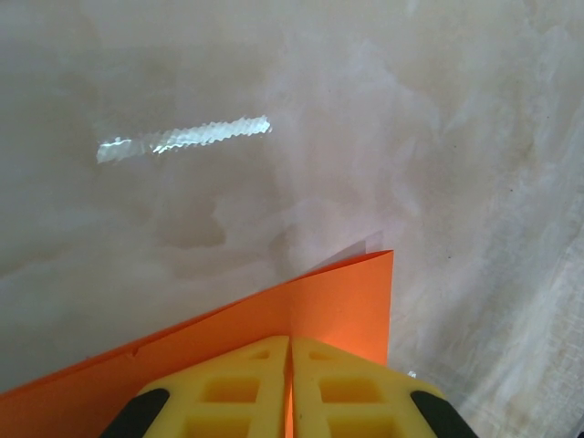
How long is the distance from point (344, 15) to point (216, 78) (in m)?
0.04

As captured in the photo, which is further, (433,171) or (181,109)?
(433,171)

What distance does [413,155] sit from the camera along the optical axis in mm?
108

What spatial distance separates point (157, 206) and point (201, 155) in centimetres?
1.3

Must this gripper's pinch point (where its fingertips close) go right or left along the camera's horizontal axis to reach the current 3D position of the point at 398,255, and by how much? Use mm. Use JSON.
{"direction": "right", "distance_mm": 35}

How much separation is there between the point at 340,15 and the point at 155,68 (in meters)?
0.04

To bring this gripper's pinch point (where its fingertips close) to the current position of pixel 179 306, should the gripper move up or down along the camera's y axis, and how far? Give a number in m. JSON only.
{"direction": "up", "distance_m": 0.017}

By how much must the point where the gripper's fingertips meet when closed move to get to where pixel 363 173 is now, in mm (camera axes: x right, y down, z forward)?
(20, -47, 3)

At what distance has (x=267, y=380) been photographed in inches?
2.64

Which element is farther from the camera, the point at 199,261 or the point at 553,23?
the point at 553,23

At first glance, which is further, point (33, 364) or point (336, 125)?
point (336, 125)

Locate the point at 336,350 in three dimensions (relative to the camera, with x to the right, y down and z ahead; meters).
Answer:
(0.011, 0.029, 0.081)

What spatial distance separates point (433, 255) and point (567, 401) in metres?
0.34

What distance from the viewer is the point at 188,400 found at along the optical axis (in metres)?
0.06

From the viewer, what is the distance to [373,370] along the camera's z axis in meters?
0.07

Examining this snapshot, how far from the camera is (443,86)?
0.358 ft

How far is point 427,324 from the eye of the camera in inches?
5.44

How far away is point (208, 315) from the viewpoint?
0.08 meters

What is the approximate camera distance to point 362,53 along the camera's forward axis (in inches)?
3.41

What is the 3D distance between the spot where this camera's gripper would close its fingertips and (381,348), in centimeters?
4.1

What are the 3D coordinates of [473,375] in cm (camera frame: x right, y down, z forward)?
(9.4, 7.7, 17.9)

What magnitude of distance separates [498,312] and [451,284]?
60mm

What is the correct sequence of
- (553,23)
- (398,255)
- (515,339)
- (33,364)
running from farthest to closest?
1. (515,339)
2. (553,23)
3. (398,255)
4. (33,364)

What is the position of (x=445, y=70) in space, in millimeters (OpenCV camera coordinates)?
(48, -46, 108)

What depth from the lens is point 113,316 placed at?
0.07 metres

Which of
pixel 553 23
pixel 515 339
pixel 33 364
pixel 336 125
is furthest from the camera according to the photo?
pixel 515 339
